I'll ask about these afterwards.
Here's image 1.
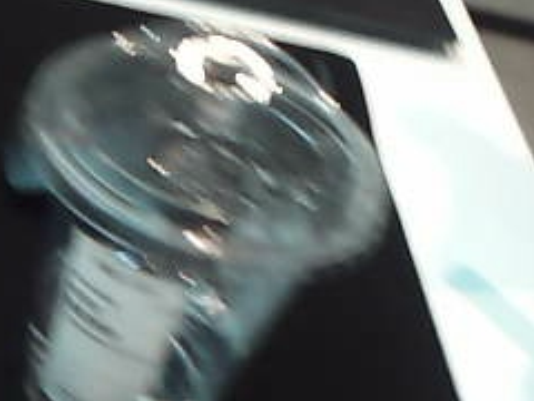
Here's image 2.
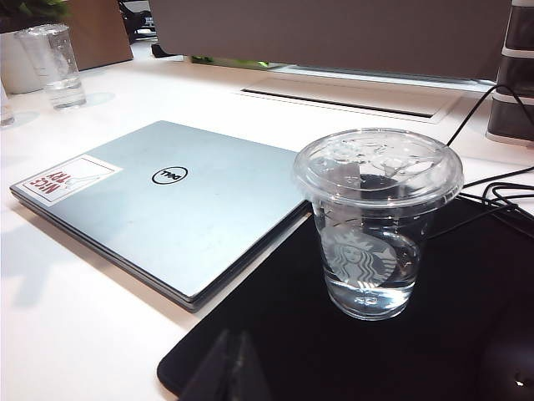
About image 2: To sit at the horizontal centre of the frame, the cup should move left.
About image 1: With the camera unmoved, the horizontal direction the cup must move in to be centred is right.
